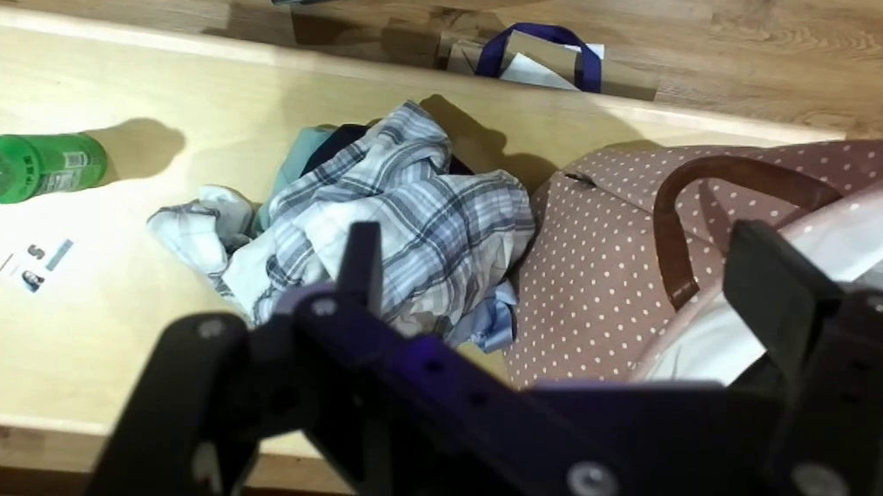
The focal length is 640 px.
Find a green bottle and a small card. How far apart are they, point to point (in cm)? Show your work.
Green bottle: pixel (47, 165), depth: about 63.3 cm
Small card: pixel (37, 265), depth: about 76.9 cm
Offset in the image plane: about 15.1 cm
Depth offset = 76.9 - 63.3 = 13.6 cm
Distance = sqrt(offset in the image plane^2 + depth offset^2) = sqrt(15.1^2 + 13.6^2) = 20.3 cm
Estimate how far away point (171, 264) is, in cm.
77.7
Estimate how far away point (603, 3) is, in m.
1.25
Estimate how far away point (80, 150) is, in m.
0.70
